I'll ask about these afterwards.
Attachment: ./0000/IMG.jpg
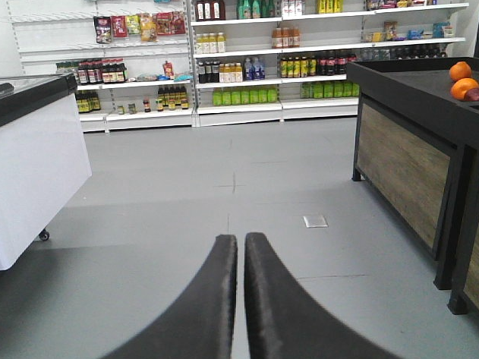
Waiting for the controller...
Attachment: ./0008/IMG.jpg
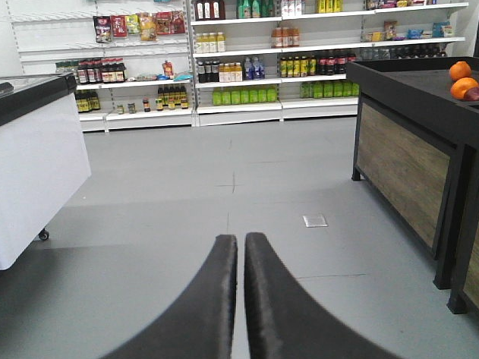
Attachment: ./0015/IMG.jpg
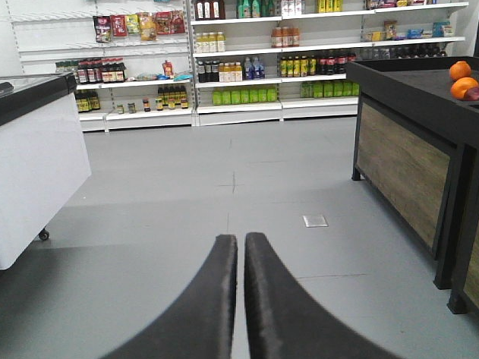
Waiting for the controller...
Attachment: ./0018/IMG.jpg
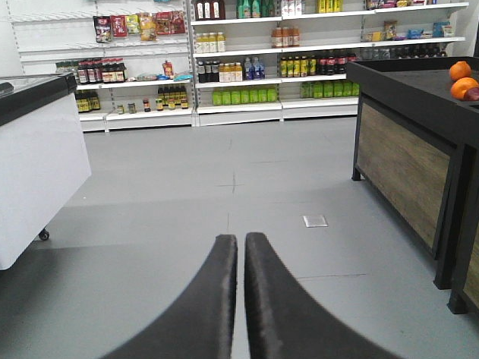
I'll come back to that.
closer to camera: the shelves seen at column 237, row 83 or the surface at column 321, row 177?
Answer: The surface at column 321, row 177
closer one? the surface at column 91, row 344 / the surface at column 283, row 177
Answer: The surface at column 91, row 344
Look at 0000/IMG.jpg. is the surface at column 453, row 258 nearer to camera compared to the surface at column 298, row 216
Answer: Yes
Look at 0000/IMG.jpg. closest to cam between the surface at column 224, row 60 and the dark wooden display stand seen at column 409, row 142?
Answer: The dark wooden display stand seen at column 409, row 142
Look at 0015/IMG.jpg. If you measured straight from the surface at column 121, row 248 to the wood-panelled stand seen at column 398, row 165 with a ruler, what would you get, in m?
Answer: Around 1.40 metres
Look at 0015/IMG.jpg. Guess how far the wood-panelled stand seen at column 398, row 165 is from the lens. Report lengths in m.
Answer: Around 1.78 metres
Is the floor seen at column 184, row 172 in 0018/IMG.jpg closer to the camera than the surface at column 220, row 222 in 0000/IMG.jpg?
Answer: No
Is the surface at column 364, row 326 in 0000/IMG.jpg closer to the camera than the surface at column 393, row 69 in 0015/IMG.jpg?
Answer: Yes
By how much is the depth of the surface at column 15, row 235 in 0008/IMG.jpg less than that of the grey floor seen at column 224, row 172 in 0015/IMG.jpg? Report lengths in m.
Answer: 1.46 metres
